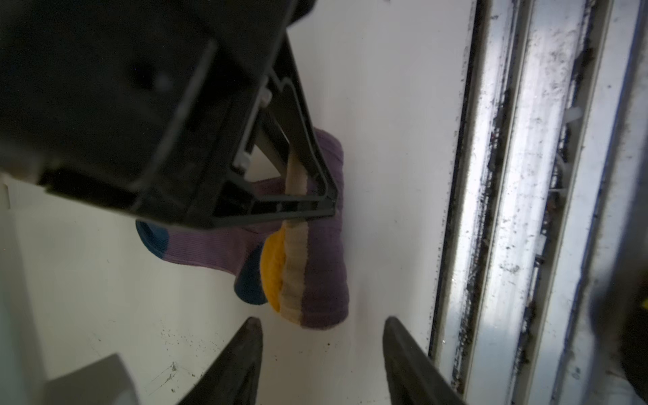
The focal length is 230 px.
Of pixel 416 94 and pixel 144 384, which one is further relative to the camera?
pixel 144 384

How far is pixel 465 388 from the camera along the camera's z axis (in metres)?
0.146

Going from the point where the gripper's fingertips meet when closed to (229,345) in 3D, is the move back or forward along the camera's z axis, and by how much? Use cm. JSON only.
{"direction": "back", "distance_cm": 1.8}

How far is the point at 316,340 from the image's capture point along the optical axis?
18.7 cm

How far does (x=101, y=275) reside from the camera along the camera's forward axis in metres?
0.313

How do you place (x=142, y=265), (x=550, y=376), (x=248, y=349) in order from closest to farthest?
1. (x=248, y=349)
2. (x=550, y=376)
3. (x=142, y=265)

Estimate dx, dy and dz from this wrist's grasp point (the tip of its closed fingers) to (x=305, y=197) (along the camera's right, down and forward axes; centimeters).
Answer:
(-0.7, -5.3, 0.2)

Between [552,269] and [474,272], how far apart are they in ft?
0.120

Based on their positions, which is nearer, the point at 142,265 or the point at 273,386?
the point at 273,386

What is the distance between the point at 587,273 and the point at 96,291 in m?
0.514

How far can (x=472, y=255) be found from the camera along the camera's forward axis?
138mm

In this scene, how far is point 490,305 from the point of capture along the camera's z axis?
0.137m

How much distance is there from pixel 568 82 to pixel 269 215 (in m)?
0.159

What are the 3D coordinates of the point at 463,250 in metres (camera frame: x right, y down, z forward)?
(0.086, 0.028, 0.140)

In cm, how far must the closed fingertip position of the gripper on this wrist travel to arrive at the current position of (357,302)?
8.3

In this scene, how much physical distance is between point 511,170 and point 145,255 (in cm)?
35.4

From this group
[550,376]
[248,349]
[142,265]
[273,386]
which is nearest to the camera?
[248,349]

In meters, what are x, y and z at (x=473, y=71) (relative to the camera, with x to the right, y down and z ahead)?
(0.086, -0.070, 0.130)

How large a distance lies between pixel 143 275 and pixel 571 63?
40.5 cm

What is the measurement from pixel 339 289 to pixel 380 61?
13.5 centimetres

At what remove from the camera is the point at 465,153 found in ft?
0.443

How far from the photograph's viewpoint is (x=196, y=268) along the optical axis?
9.22 inches

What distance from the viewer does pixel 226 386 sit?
2.46 inches

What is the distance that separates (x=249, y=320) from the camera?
90mm

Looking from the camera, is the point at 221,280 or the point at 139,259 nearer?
the point at 221,280

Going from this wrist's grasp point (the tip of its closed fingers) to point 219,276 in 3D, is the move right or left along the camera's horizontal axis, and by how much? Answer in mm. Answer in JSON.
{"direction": "left", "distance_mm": 102}

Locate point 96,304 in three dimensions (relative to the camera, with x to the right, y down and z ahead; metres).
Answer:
(-0.332, 0.139, 0.328)
